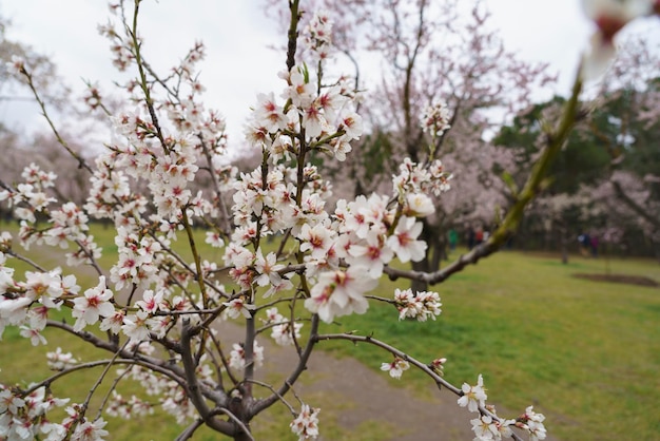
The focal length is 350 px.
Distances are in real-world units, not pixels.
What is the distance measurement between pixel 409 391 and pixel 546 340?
3.90m

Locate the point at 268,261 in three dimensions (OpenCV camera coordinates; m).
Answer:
(-0.22, 0.14, 1.25)

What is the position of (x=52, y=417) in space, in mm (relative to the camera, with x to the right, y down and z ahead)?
(-3176, 2248, 4047)

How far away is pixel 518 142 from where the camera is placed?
83.1 ft

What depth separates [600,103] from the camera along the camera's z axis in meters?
0.47

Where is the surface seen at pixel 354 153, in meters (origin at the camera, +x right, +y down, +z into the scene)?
(0.67, -1.82, 9.61)

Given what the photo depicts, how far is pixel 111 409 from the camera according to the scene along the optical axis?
11.1ft

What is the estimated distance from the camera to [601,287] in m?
12.9

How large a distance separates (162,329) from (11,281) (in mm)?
526

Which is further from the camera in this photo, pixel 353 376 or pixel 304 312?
pixel 304 312

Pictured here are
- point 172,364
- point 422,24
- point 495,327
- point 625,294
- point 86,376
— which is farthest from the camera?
point 625,294

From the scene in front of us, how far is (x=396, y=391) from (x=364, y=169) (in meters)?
6.68

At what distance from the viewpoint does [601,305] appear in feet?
33.3

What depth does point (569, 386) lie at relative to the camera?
5246 mm

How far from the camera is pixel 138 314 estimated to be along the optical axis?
1281mm

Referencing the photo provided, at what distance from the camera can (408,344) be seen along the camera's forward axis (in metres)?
6.41

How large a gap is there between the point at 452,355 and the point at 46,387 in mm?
5789

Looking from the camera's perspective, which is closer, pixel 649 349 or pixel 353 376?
pixel 353 376

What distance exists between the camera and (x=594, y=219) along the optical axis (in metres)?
26.4

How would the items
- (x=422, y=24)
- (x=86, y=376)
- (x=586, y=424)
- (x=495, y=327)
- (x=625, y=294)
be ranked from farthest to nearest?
1. (x=625, y=294)
2. (x=495, y=327)
3. (x=422, y=24)
4. (x=86, y=376)
5. (x=586, y=424)

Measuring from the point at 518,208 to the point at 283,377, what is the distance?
17.2ft

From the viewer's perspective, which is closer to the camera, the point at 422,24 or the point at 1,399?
the point at 1,399

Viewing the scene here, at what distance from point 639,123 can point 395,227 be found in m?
29.3
